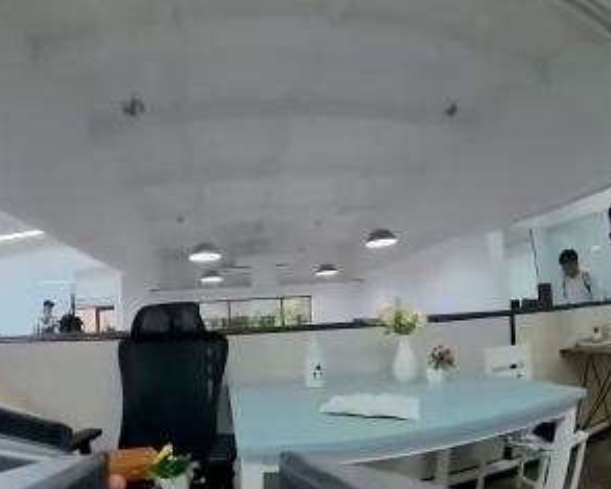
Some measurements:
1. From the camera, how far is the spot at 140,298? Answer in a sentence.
I'd estimate 18.5 ft.
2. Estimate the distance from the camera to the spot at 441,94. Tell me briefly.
Maybe 13.1 ft.
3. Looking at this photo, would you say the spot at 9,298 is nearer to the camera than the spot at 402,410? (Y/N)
N
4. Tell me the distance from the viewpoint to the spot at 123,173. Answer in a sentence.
It's 13.9 ft away.
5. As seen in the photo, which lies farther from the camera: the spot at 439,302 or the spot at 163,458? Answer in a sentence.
I'd go with the spot at 439,302.
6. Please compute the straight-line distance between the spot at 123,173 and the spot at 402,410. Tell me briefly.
Around 15.7 ft, point to point.
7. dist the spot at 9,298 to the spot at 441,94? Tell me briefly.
Roughly 23.8 ft.
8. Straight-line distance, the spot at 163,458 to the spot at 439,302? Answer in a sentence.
They're about 17.9 ft apart.
